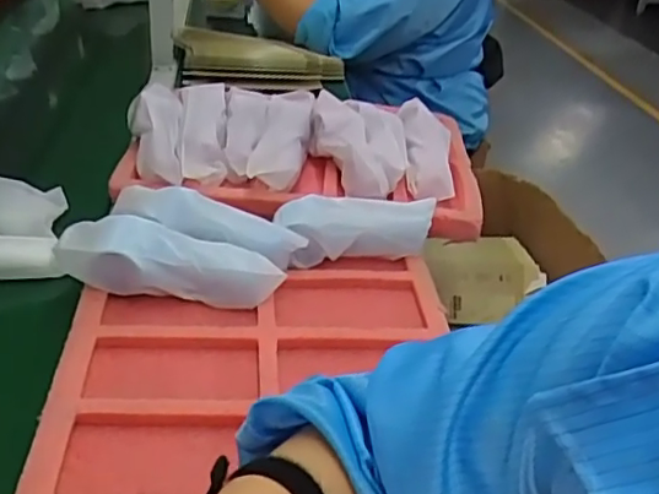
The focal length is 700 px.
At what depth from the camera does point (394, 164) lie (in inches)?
34.07

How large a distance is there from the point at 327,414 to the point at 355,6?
3.671 feet

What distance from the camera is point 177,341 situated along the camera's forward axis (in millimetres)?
601

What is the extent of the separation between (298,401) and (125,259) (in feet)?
0.923

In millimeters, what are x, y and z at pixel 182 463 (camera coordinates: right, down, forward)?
(-106, 156, 496)

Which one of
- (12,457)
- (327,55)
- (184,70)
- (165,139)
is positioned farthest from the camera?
(327,55)

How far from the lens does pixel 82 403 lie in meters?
0.520

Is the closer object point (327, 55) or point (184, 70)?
point (184, 70)

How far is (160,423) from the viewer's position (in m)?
0.521

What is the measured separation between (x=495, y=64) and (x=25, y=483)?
5.162ft

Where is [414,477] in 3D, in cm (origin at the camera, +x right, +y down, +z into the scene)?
(4.2, 11.5, 34.9)

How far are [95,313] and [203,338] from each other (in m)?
0.104

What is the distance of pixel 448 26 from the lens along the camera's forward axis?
145.8cm

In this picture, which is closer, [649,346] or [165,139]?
[649,346]

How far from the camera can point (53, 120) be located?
5.590 feet

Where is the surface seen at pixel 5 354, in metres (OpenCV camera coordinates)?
(-0.328, 0.109, 0.693)

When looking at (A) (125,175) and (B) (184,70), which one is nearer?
(A) (125,175)

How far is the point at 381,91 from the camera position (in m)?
1.516

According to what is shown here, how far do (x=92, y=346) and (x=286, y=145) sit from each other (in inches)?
15.00

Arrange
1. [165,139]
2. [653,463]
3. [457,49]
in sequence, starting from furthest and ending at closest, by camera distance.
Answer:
1. [457,49]
2. [165,139]
3. [653,463]

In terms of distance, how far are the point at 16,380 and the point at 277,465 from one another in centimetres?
43.6

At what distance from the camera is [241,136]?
88.0 centimetres

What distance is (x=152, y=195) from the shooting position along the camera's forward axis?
2.333 ft
